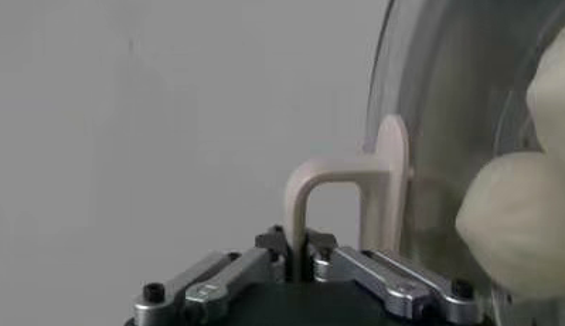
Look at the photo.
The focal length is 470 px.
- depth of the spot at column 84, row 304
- Depth: 513 mm.
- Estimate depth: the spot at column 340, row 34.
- I'd say 476 mm.
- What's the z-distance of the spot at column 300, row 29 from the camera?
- I'd say 475 mm.
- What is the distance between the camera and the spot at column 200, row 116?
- About 487 mm from the camera.
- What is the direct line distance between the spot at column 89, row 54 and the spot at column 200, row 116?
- I'd say 134 mm.
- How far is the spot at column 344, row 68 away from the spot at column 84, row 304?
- It comes to 379 mm.
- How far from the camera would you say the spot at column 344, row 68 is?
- Estimated at 482 mm.
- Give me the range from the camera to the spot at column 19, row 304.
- Maybe 514 mm.
